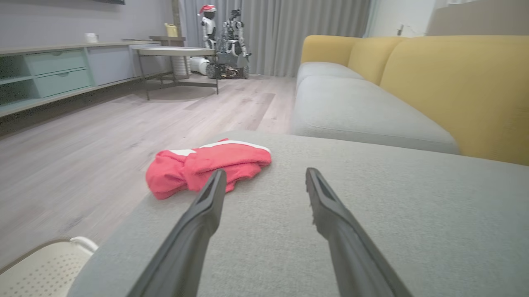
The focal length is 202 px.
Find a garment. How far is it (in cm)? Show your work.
Location: (206, 165)
Edge pixels: (146, 180), (271, 157)
Size in pixels = √((271 − 146)² + (180 − 157)²) = 127 px
Physical size ≈ 21.2 cm
Distance = focal length × physical size ÷ size in pixels = 202 × 21.2 ÷ 127 = 33.7 cm
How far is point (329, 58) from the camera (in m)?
2.715
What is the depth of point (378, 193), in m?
0.324
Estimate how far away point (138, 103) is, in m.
1.913
